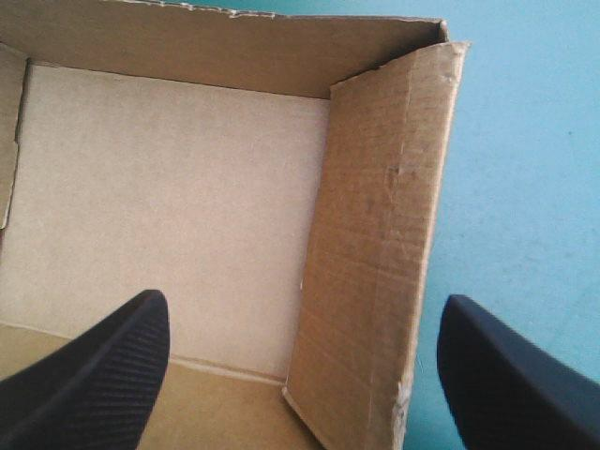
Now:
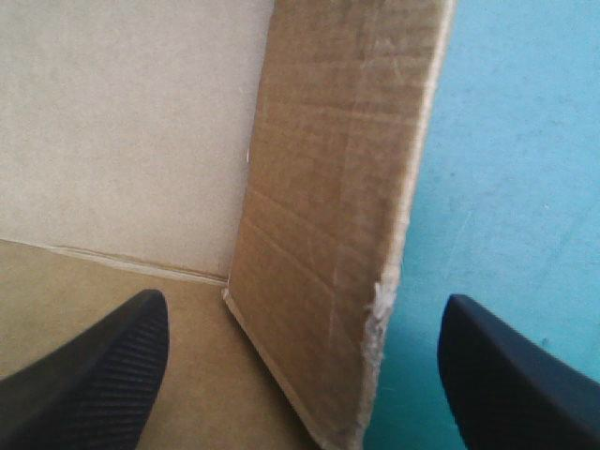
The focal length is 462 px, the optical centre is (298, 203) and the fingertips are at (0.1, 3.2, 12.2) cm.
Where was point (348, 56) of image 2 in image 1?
[374, 234]
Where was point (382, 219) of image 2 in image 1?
[401, 341]
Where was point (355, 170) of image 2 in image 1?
[382, 307]
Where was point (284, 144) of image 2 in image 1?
[331, 281]
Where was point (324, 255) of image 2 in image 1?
[363, 362]
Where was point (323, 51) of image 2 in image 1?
[357, 226]
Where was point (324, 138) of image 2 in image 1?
[360, 283]
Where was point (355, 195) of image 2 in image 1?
[383, 324]
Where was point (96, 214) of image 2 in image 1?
[182, 326]
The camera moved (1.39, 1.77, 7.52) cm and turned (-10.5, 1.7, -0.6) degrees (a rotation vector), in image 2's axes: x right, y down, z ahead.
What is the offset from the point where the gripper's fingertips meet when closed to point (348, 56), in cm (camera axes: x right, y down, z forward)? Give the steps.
Match in image 1: (374, 234)
Lens distortion: small
With the camera's turn undone = (374, 234) rotated by (10.5, -1.7, 0.6) degrees = (360, 150)
Parallax in y = 150 - 56 = 94 px
Pixels from centre = 150 - 203 = -53 px
Depth = (focal length * move down - pixels from centre * move ahead) / parallax = (462 * 1.77 - (-53) * 7.52) / 94 = (817.74 - (-398.56)) / 94 = 1216.3 / 94 = 12.9 cm
Right of the camera = (x - centre x) * depth / focal length = (348 - 298) * 12.9 / 462 = 1.4 cm
Down from the camera = (y - centre y) * depth / focal length = (56 - 203) * 12.9 / 462 = -4.1 cm
Offset = (right, down, depth) - fingertips = (1.4, -4.1, 12.9) - (0.1, 3.2, 12.2) = (1.3, -7.3, 0.7) cm
Between the fingers? no
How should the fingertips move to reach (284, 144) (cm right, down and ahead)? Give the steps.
Match in image 1: (331, 281)
Lens distortion: small
With the camera's turn undone = (331, 281) rotated by (10.5, -1.7, 0.6) degrees = (316, 196)
Parallax in y = 196 - 144 = 52 px
Pixels from centre = 196 - 203 = -7 px
Depth = (focal length * move down - pixels from centre * move ahead) / parallax = (462 * 1.77 - (-7) * 7.52) / 52 = (817.74 - (-52.64)) / 52 = 870.38 / 52 = 16.7 cm
Right of the camera = (x - centre x) * depth / focal length = (284 - 298) * 16.7 / 462 = -0.5 cm
Down from the camera = (y - centre y) * depth / focal length = (144 - 203) * 16.7 / 462 = -2.1 cm
Offset = (right, down, depth) - fingertips = (-0.5, -2.1, 16.7) - (0.1, 3.2, 12.2) = (-0.6, -5.3, 4.5) cm
Between the fingers? no
